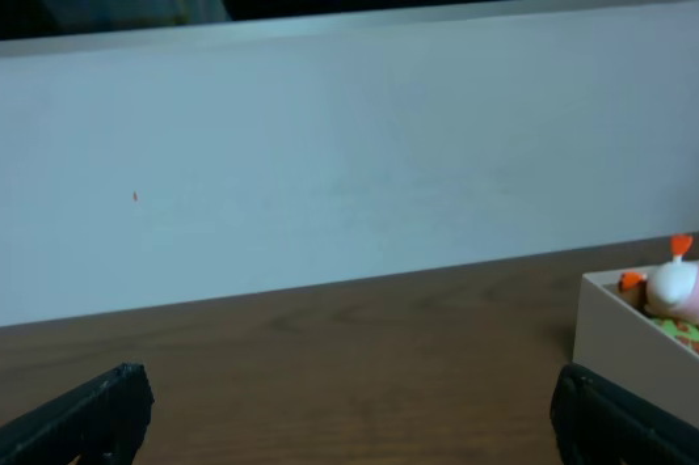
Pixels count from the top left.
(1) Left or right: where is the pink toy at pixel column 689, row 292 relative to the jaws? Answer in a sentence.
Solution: Horizontally, the pink toy at pixel column 689, row 292 is offset from the gripper to the right.
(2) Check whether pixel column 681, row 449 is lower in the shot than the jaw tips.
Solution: Yes.
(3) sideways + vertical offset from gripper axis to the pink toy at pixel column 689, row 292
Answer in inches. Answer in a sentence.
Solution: The alignment correction needed for the pink toy at pixel column 689, row 292 in the end effector's frame is 11.3 inches right and 4.9 inches down.
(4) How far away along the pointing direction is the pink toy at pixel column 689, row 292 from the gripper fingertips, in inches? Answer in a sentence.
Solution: For the fingertips to be even with the pink toy at pixel column 689, row 292, the arm must advance 8.9 inches.
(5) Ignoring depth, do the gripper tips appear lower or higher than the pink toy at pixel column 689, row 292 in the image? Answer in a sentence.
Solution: In the image, the gripper tips appear lower than the pink toy at pixel column 689, row 292.
